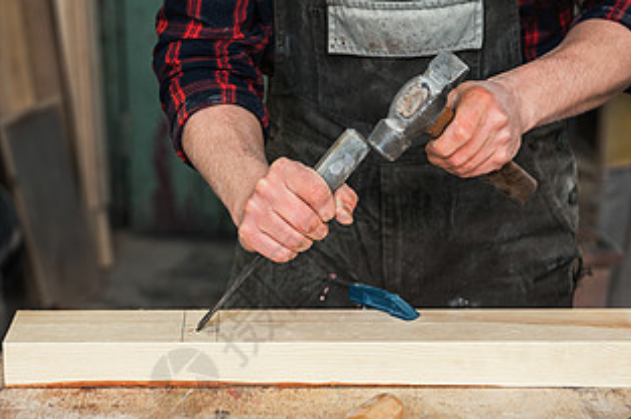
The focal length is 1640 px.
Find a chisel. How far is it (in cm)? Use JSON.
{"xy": [333, 180], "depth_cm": 159.4}
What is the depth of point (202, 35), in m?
1.866
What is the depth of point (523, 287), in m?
2.014
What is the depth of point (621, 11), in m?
1.835
